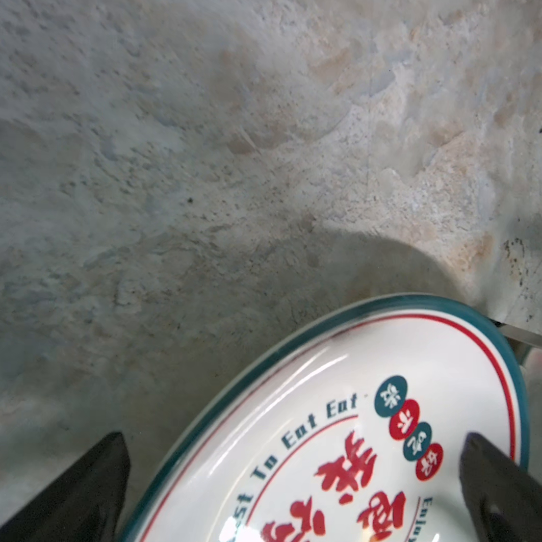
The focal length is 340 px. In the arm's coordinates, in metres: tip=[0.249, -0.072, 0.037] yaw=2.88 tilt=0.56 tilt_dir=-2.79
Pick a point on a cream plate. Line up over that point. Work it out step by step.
Cream plate: pixel (317, 458)
Where the gripper would land: (267, 413)
Offset right in the image ≈ 0.023 m
Offset up in the image ≈ -0.029 m
Image right, in the arm's axes = (cos(yaw), sin(yaw)) = (cos(2.88), sin(2.88)) = (-0.966, 0.259)
Image up, in the arm's axes = (-sin(yaw), cos(yaw)) = (-0.259, -0.966)
Move = offset right × image right + offset up × image up = 0.023 × (-0.966, 0.259) + (-0.029) × (-0.259, -0.966) = (-0.015, 0.034) m
Target = tip + move = (0.249, -0.072) + (-0.015, 0.034) = (0.234, -0.038) m
Length of the move = √((-0.015)² + 0.034²) = 0.037 m
Lined up before moving (within 0.02 m)? 0.037 ≥ 0.02, so no
